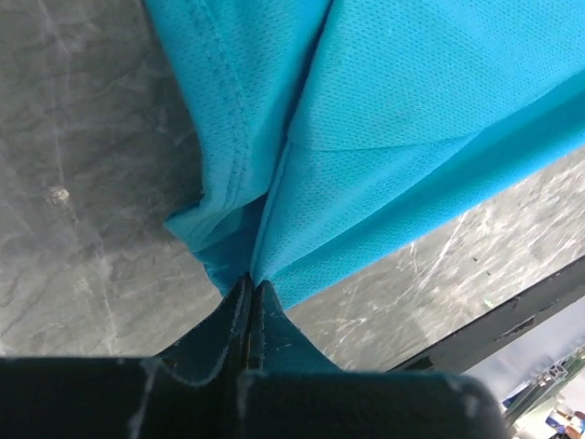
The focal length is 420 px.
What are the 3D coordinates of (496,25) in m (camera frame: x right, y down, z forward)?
(0.066, -0.063, 0.142)

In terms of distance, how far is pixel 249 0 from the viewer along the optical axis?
10.3 centimetres

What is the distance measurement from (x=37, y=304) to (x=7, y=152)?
5.9cm

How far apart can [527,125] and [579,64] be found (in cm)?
2.8

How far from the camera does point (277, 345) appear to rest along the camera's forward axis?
0.09 m

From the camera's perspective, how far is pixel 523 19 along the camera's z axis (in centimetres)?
14.7

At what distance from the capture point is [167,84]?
0.12m

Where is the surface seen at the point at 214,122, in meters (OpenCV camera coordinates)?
(-0.021, -0.026, 0.115)

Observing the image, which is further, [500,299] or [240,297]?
[500,299]

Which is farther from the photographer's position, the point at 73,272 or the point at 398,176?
the point at 398,176

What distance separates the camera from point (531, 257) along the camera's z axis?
0.36 m

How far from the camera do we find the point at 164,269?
0.16 m

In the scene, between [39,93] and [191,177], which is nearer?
[39,93]

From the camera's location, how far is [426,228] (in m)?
0.18

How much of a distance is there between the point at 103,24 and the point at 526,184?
25.2 centimetres

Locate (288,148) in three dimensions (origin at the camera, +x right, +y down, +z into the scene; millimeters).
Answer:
(-2, -23, 137)

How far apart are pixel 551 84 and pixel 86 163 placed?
6.86 inches

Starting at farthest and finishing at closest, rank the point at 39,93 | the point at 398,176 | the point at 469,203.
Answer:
the point at 469,203, the point at 398,176, the point at 39,93

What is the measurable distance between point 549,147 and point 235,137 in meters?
0.15

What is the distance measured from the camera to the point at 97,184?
122 mm

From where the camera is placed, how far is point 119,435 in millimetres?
30

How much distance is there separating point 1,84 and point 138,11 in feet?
0.12

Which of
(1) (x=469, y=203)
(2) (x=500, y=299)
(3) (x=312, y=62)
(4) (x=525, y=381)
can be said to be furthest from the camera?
(4) (x=525, y=381)
